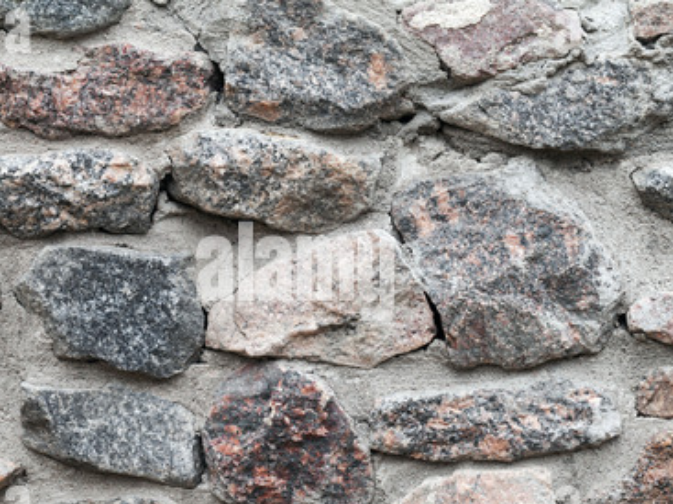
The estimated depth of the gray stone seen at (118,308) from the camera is 184 centimetres.
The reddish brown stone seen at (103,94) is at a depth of 183 centimetres.
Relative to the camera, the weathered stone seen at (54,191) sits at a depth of 182 centimetres.
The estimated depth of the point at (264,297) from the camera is 184 centimetres.
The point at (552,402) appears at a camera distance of 182 centimetres.
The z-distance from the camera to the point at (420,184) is 185 centimetres.
